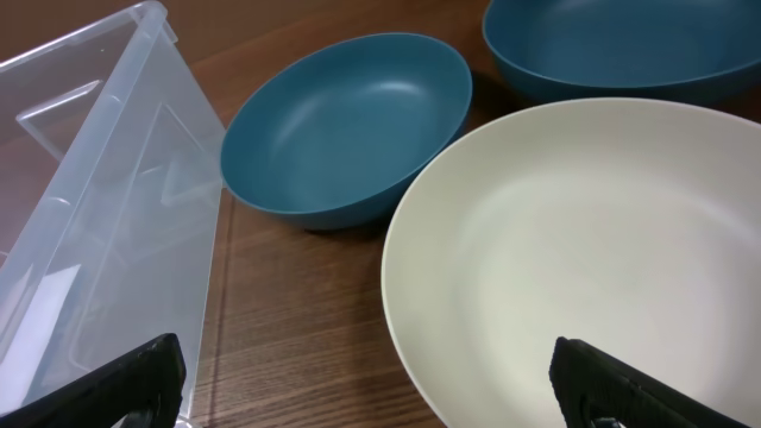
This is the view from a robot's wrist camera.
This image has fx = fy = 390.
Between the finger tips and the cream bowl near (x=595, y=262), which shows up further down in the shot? The finger tips.
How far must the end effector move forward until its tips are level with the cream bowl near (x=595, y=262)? 0.110 m.
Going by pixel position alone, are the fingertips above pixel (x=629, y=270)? No.
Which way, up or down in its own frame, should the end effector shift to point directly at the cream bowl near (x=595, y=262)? Down.
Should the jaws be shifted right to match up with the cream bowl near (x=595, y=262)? Yes.
